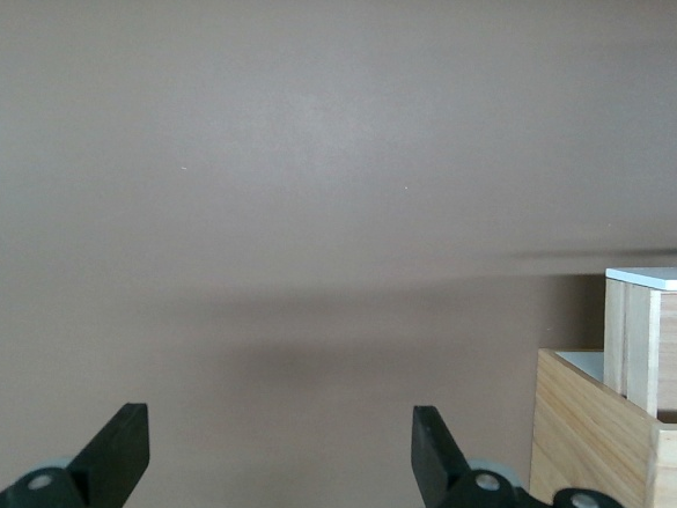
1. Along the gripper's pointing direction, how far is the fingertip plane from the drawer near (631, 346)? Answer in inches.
9.9 inches or so.
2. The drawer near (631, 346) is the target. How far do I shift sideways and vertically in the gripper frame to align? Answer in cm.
You'd move 31.3 centimetres right and 5.5 centimetres down.
